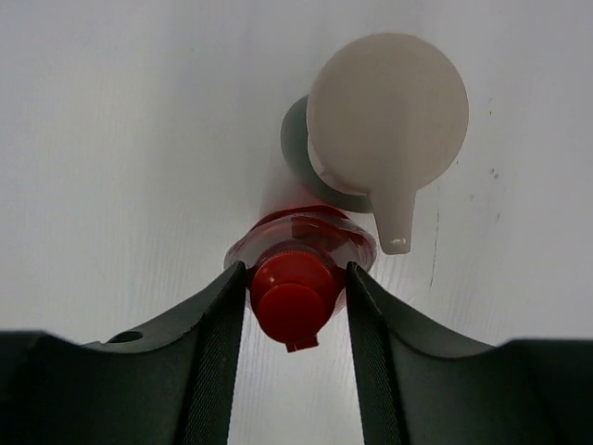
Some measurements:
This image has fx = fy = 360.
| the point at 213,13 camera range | 30.3 cm |
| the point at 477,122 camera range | 30.8 cm |
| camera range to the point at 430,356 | 5.5 cm |
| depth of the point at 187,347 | 7.0 cm |
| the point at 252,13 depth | 30.3 cm |
